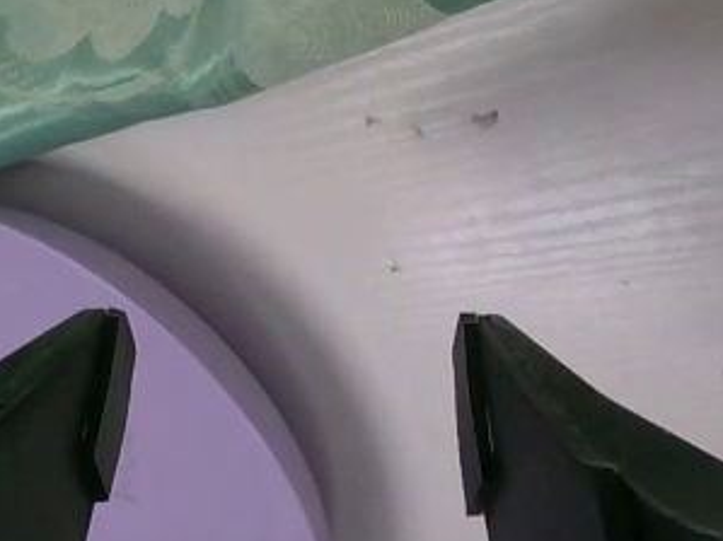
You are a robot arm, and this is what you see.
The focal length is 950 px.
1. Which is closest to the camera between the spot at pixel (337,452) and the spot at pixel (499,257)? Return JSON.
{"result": "spot at pixel (499,257)"}
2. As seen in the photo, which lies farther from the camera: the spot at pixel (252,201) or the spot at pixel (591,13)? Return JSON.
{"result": "spot at pixel (252,201)"}
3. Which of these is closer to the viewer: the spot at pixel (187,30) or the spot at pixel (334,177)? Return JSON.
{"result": "spot at pixel (187,30)"}
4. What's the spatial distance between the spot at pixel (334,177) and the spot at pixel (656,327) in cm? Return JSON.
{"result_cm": 7.8}
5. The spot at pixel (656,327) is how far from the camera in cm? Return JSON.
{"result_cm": 20.5}
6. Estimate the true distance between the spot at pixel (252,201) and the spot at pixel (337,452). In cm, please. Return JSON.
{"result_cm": 7.9}
